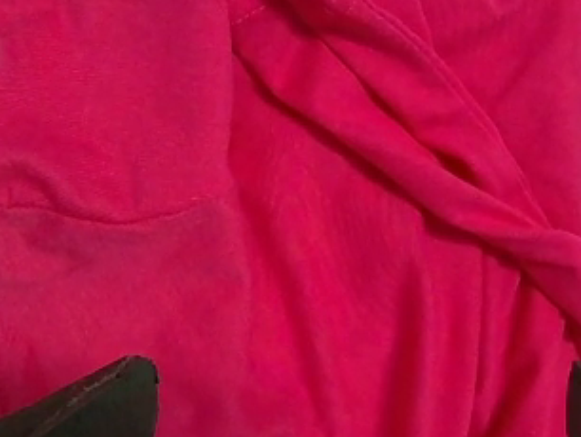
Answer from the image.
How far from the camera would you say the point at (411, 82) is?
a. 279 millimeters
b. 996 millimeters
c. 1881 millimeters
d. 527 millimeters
a. 279 millimeters

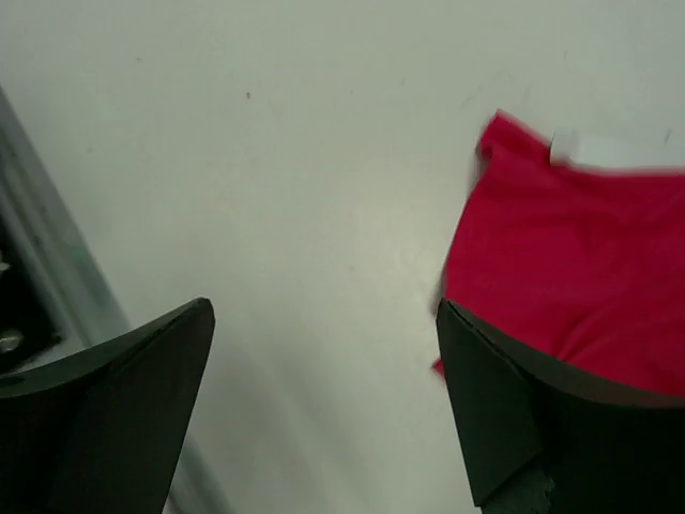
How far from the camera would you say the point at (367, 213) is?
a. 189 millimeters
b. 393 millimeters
b. 393 millimeters

